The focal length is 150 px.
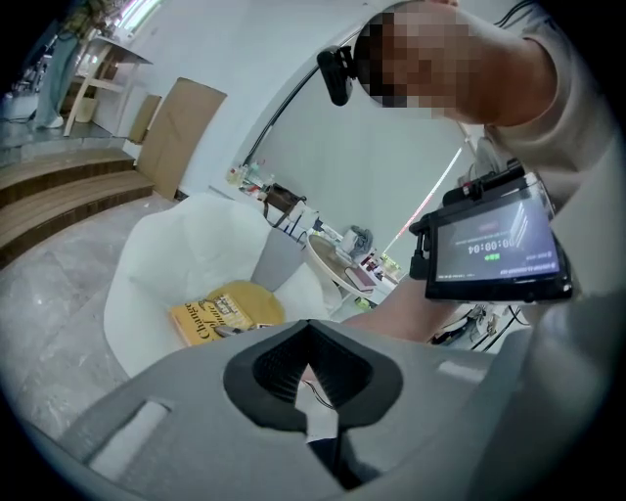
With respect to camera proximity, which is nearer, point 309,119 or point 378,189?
point 309,119

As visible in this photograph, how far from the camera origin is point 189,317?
315 mm

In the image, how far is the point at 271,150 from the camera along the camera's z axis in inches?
46.57

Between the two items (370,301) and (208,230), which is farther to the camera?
(370,301)

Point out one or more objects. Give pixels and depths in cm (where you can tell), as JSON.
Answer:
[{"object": "book", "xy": [211, 318], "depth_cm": 37.3}, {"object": "small round table", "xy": [333, 263]}]

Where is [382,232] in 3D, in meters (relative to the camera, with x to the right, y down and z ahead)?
(0.798, -0.191, 1.579)

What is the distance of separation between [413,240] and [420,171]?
824mm

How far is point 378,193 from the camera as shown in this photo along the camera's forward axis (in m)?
1.396

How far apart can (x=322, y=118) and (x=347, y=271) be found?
1.347 metres

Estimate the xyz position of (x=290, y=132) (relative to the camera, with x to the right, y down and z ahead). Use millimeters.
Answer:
(-205, -1059, 1128)

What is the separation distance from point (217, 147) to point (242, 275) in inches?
41.56

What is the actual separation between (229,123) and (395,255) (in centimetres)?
218.9

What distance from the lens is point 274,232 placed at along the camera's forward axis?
2.617 feet

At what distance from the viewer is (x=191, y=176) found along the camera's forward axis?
983mm

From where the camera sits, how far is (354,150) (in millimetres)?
1217

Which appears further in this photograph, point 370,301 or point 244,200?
point 370,301

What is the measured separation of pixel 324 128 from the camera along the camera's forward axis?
1126 millimetres

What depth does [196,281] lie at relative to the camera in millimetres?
430
